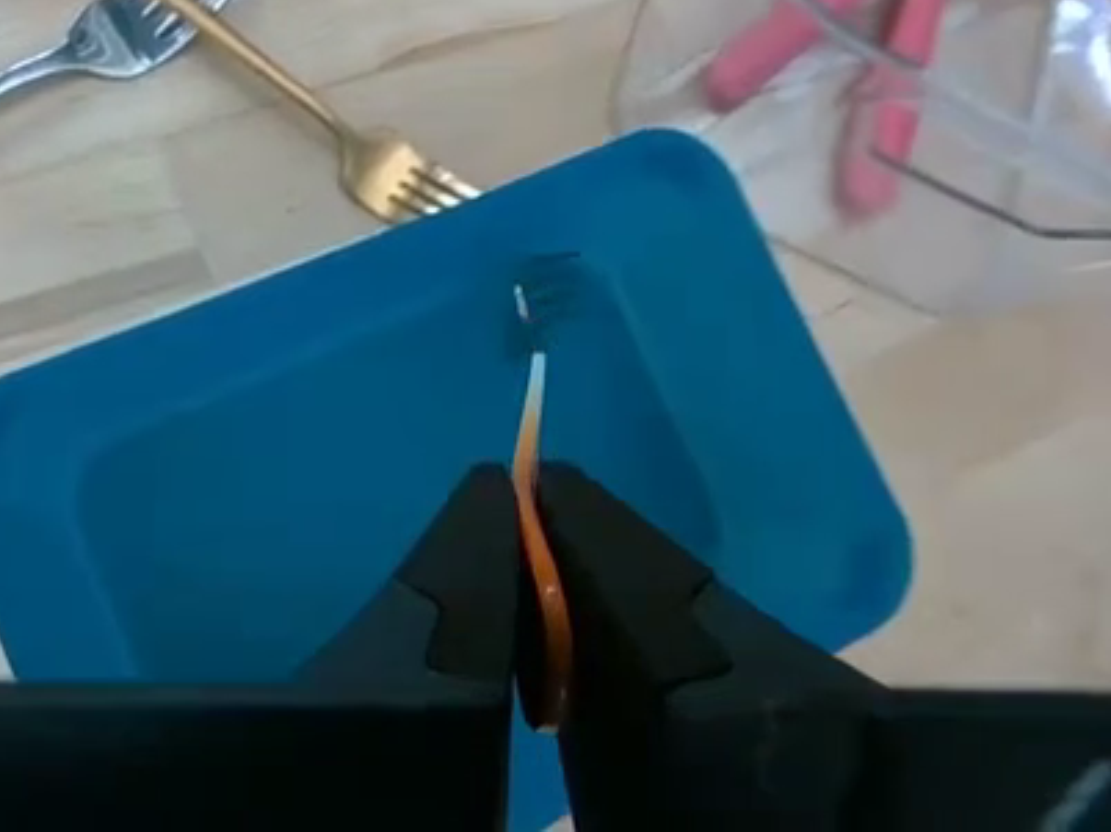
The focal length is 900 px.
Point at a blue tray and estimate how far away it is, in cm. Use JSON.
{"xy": [319, 391], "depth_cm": 25.0}
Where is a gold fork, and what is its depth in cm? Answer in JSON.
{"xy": [404, 186], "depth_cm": 26.7}
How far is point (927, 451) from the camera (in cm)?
29.1
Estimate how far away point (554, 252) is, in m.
0.271
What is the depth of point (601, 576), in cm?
7.5
